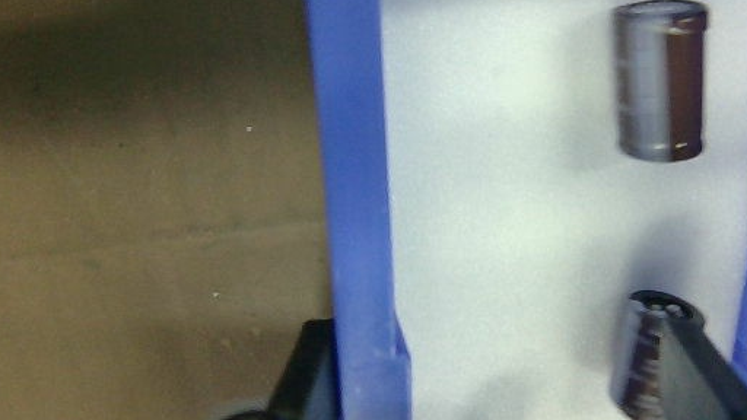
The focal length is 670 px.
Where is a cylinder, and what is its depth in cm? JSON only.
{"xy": [658, 32], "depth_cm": 24.3}
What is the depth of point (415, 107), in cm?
26.3
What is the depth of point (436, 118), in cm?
26.7
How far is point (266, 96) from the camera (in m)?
0.266
